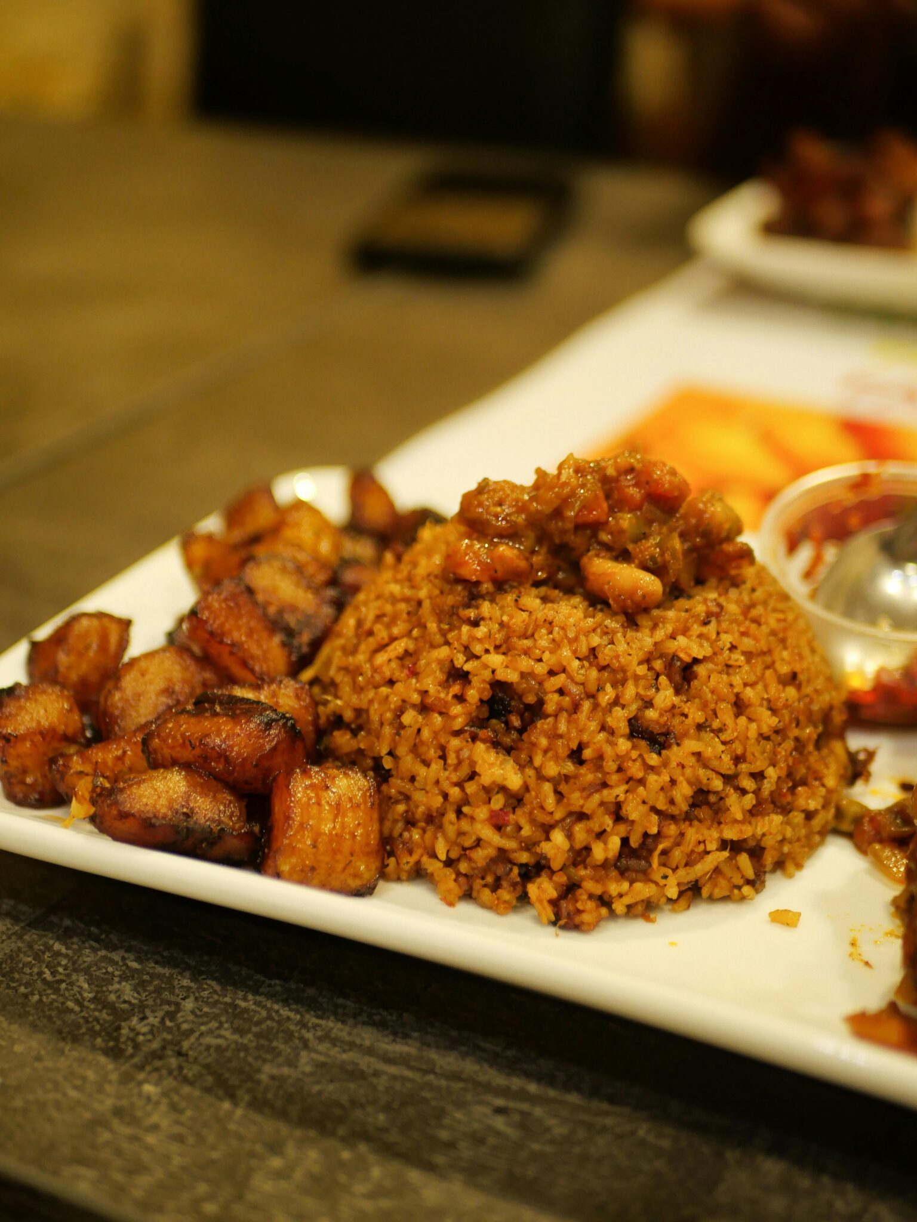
- Judging by the image, how wide do you think the mound of jollof rice is? [cm] Digits only.
= 11.6
- What's the overall length of the caramelized plantain chunk near (176,814)? [cm] Digits only.
= 3.6
